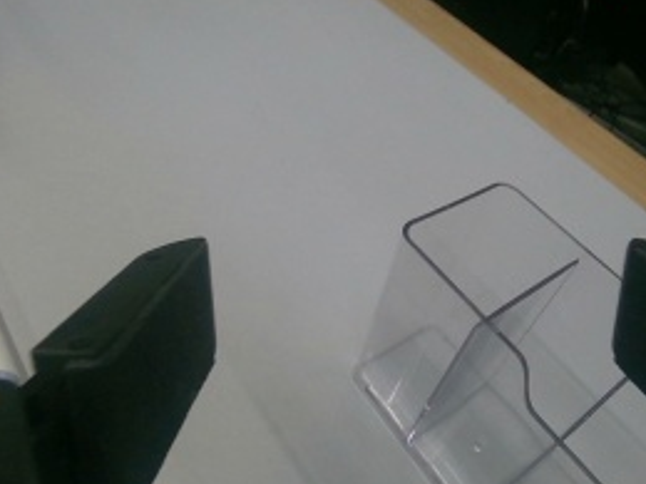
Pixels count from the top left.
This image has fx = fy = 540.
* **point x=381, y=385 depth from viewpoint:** 252 millimeters
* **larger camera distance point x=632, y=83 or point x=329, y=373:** point x=632, y=83
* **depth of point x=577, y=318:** 228 millimeters
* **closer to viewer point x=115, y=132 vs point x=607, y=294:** point x=607, y=294
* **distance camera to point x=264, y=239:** 314 millimeters
